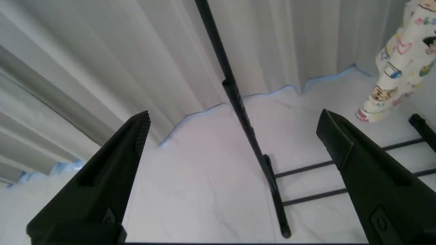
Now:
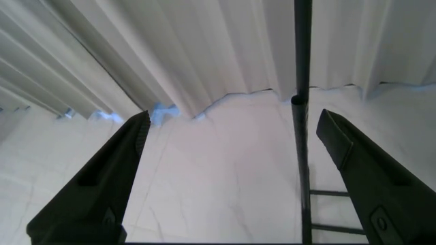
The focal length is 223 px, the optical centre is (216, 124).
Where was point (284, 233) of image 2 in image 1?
[262, 219]
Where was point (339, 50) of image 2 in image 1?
[266, 57]
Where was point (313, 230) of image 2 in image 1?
[285, 207]
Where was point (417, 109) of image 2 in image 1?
[337, 90]
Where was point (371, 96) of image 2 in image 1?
[305, 90]
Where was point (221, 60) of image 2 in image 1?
[172, 85]
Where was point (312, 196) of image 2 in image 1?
[277, 179]
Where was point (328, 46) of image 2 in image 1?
[257, 55]
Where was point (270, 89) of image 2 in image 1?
[223, 103]
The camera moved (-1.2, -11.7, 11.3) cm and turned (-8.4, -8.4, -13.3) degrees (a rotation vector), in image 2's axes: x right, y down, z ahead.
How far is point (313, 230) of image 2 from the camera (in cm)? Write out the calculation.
In image 1: (285, 207)
Lens distortion: small
Without the rotation = (285, 207) rotated by (8.4, 8.4, 13.3) degrees = (300, 192)
Disparity in y = 192 - 230 = -38 px
Pixels from centre = 192 - 124 = 68 px
Depth = (focal length · move down - pixels from centre · move ahead) / disparity = (223 · (-11.7) - 68 · 11.3) / (-38) = (-2609.1 - 768.4) / (-38) = -3377.5 / (-38) = 88.9 cm
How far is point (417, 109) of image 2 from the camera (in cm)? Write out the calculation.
In image 1: (337, 90)
Lens distortion: small
Without the rotation = (337, 90) rotated by (8.4, 8.4, 13.3) degrees = (397, 88)
Disparity in y = 88 - 109 = -21 px
Pixels from centre = 88 - 124 = -36 px
Depth = (focal length · move down - pixels from centre · move ahead) / disparity = (223 · (-11.7) - (-36) · 11.3) / (-21) = (-2609.1 - (-406.8)) / (-21) = -2202.3 / (-21) = 104.9 cm
